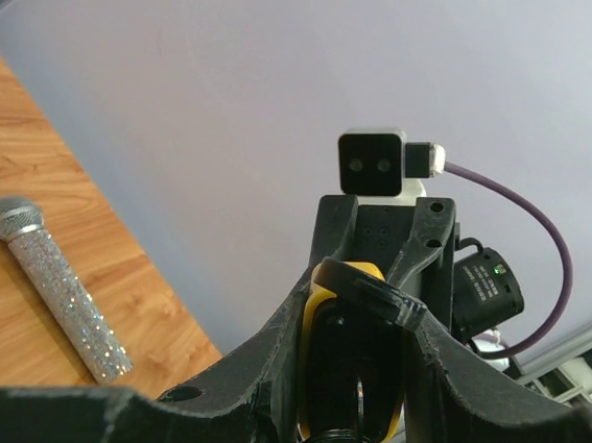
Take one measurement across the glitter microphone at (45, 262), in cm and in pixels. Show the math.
Physical size ≈ 22.9 cm
Endpoints: (0, 198), (123, 373)
Size in the image = √((123 - 0)² + (373 - 198)²) = 214 px
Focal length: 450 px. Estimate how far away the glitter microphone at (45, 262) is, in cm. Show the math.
Distance = focal length · physical size / size in the image = 450 · 22.9 / 214 = 48.2 cm
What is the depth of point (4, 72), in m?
0.666
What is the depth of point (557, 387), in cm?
489.9
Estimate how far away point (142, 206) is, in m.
0.790
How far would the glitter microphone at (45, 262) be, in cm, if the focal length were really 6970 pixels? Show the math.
Distance = focal length · physical size / size in the image = 6970 · 22.9 / 214 = 745.9 cm
